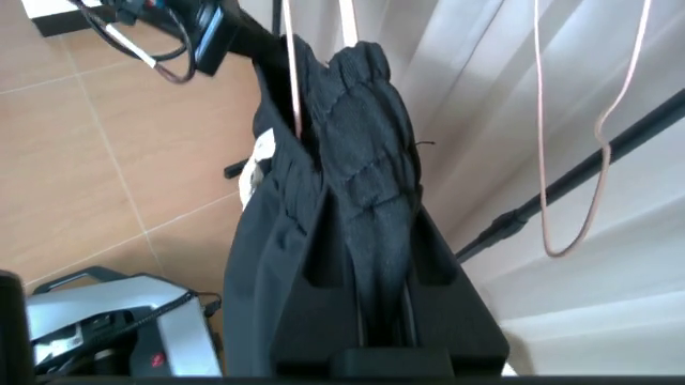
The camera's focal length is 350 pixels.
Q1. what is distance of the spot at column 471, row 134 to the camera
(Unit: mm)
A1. 879 mm.

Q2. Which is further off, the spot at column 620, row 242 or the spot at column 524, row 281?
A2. The spot at column 524, row 281.

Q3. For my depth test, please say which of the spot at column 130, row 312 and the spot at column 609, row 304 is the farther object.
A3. The spot at column 130, row 312.

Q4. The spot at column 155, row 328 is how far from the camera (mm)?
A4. 867 mm.

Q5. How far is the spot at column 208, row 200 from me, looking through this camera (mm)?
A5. 1319 mm.

